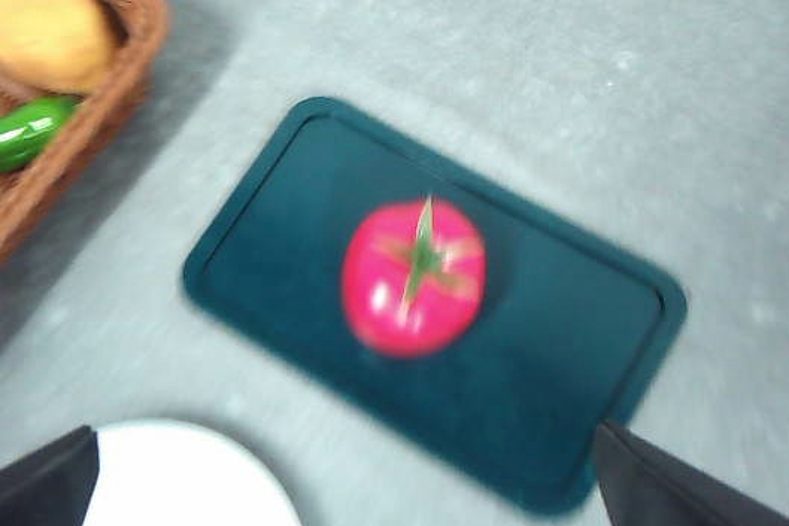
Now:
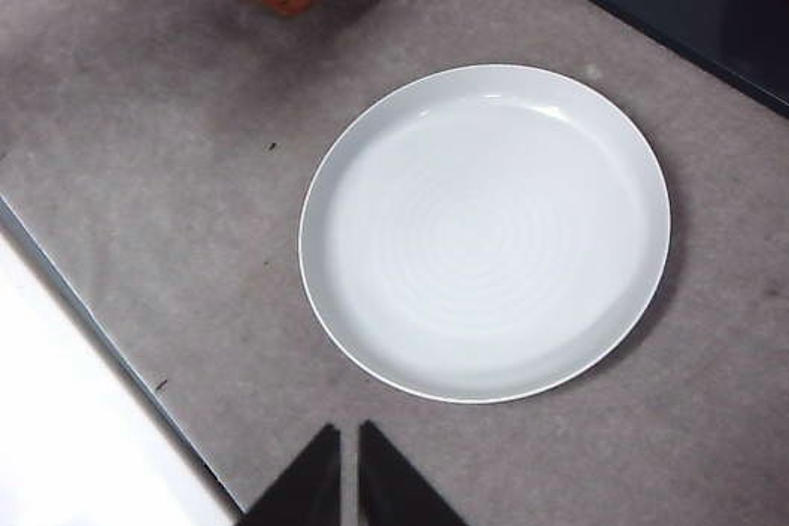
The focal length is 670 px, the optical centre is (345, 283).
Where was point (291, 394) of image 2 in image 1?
out of view
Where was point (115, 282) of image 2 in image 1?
out of view
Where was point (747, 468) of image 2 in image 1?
out of view
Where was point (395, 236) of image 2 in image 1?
out of view
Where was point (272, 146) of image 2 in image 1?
out of view
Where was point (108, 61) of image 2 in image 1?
out of view
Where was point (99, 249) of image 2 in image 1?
out of view
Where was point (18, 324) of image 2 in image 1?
out of view
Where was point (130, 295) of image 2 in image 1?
out of view
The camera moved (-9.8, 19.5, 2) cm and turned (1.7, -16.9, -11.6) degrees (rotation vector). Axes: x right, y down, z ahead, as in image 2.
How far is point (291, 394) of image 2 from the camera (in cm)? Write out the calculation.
In image 1: out of view, so can't triangulate
Depth ≈ 36.0 cm
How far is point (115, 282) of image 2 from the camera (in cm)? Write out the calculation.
In image 1: out of view, so can't triangulate
Depth ≈ 41.7 cm
